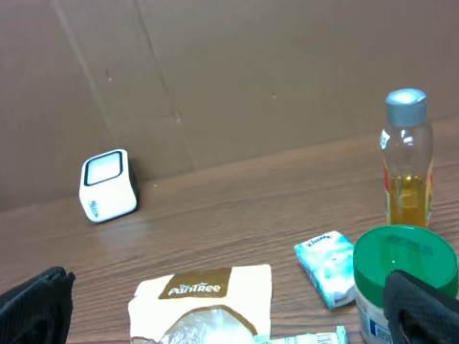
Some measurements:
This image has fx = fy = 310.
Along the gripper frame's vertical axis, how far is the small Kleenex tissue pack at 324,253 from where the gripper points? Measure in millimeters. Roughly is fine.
Down: 134 mm.
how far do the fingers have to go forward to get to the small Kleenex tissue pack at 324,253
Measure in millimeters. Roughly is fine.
Approx. 177 mm.
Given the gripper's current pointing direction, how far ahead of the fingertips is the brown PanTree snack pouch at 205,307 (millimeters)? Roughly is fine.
Approx. 137 mm.
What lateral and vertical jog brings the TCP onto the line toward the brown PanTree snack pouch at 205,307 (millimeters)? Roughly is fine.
Left: 29 mm / down: 163 mm.
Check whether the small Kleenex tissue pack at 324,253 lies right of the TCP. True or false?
True.
